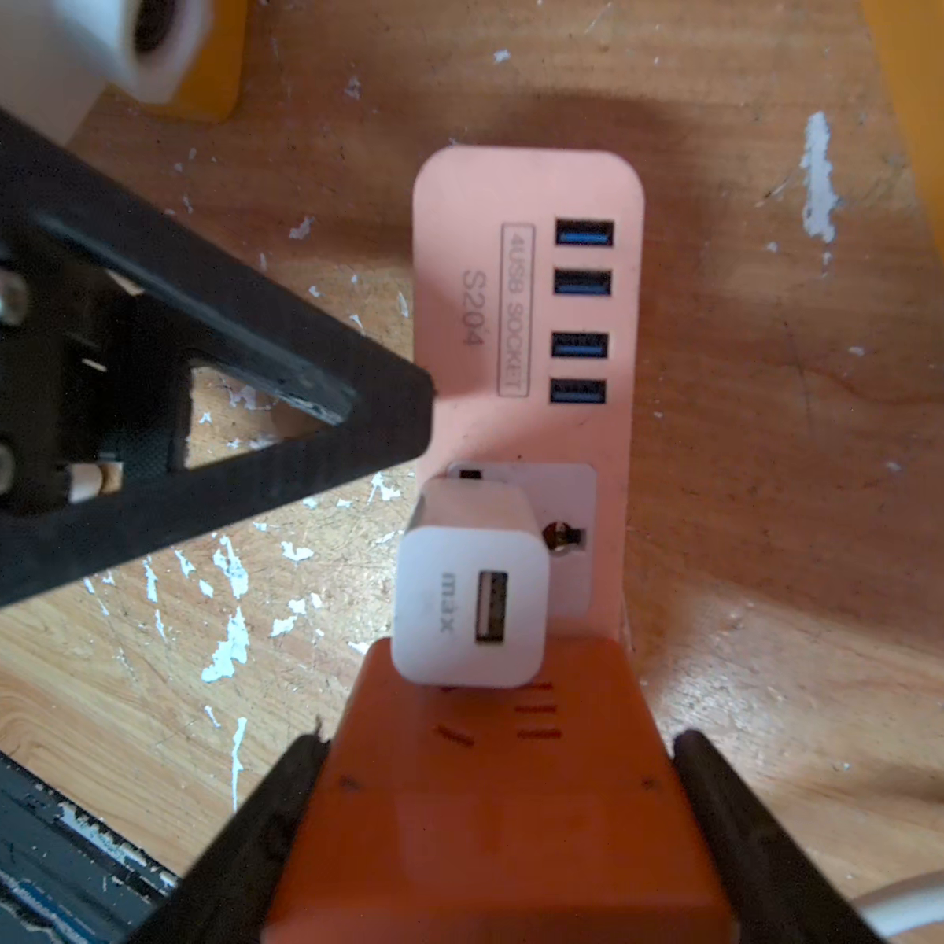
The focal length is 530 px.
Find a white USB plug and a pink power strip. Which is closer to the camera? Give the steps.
White USB plug: at (467, 595), depth ≈ 8.8 cm
Pink power strip: at (455, 227), depth ≈ 11.0 cm
Comparison: 8.8 < 11.0
Answer: white USB plug
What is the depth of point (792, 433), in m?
0.13
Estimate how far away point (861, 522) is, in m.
0.13
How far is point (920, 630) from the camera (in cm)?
12.9
